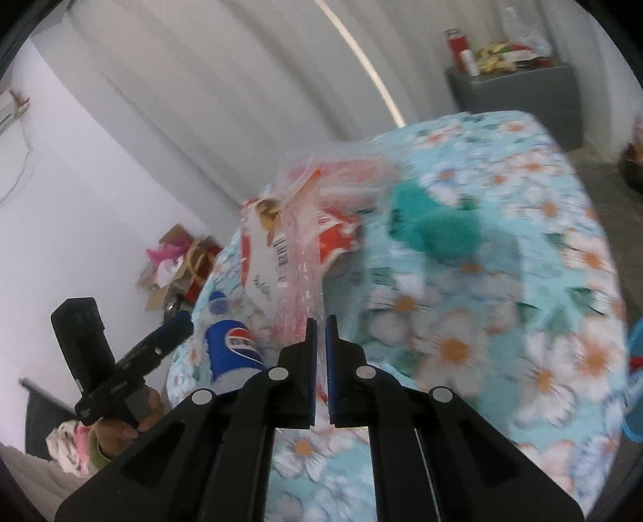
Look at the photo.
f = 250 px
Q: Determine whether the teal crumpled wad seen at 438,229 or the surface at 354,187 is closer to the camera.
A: teal crumpled wad seen at 438,229
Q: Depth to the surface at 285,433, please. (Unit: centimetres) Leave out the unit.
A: 18.5
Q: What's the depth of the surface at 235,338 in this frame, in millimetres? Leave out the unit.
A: 236
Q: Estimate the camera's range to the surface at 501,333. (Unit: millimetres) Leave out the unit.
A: 138
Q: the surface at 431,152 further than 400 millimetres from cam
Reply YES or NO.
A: NO
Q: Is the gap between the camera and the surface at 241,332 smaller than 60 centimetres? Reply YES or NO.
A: YES
